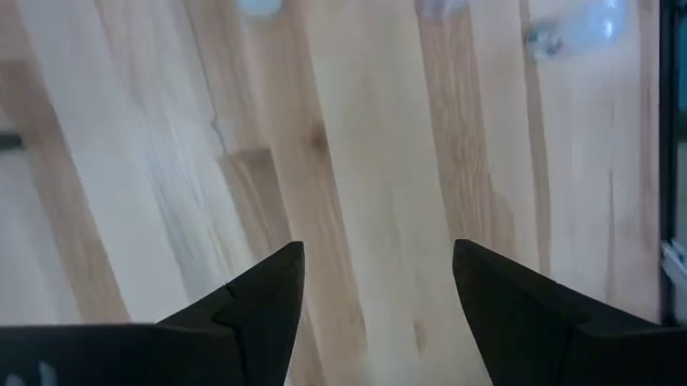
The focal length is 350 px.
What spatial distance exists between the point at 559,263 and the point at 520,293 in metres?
0.320

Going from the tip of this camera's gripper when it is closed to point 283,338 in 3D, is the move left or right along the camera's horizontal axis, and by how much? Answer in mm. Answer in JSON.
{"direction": "left", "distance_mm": 25}

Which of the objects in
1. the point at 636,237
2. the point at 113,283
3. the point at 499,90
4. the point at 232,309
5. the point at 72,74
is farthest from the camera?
the point at 636,237

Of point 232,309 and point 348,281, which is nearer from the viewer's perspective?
point 232,309

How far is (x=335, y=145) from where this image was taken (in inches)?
10.65

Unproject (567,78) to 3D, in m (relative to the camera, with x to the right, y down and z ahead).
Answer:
(0.194, -0.104, 0.303)

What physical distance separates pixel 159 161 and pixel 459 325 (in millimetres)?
291

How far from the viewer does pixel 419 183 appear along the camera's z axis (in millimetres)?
291

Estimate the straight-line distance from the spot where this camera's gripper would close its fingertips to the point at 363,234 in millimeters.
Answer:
179

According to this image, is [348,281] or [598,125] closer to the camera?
[348,281]

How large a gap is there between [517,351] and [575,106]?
1.028ft

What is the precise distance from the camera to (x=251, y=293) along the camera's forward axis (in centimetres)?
7.1

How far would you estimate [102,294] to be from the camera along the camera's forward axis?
0.253m

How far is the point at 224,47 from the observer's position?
24.2cm

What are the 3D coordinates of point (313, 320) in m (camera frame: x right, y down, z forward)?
(-0.028, 0.104, 0.292)

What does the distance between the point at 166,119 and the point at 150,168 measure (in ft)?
0.121

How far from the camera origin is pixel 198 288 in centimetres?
26.7

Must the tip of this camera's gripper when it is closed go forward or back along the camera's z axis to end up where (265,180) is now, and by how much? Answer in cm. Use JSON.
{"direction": "forward", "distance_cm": 15.4}

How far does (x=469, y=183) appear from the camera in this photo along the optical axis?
301 mm

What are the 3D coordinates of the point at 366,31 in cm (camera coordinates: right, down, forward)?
(1.5, -12.5, 26.1)

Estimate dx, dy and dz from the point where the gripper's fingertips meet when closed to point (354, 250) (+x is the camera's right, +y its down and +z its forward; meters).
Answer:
(-0.004, 0.025, 0.180)

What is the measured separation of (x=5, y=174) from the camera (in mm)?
227

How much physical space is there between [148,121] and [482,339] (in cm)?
24.6

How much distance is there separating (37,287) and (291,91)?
0.228 metres

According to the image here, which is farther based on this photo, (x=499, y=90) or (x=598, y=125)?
(x=598, y=125)

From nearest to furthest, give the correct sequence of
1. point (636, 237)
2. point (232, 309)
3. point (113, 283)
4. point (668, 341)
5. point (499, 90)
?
point (668, 341), point (232, 309), point (113, 283), point (499, 90), point (636, 237)

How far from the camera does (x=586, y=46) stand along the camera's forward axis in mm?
302
